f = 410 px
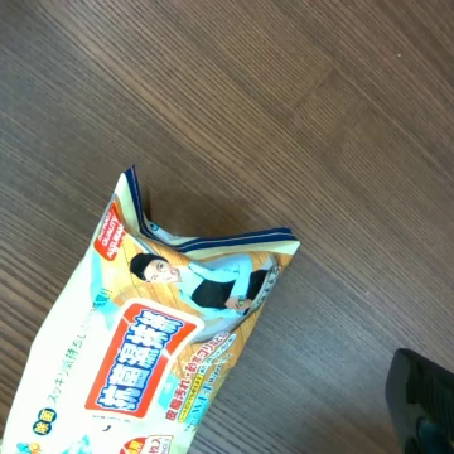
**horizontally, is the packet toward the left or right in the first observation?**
Left

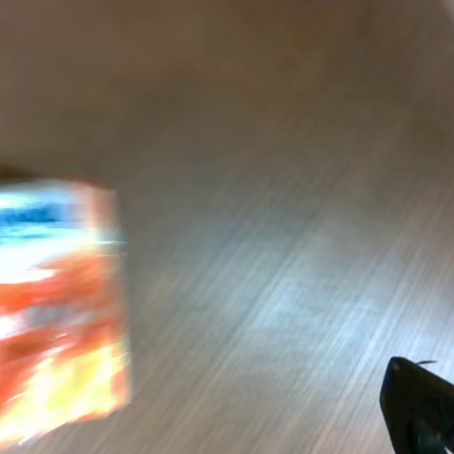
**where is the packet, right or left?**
Left

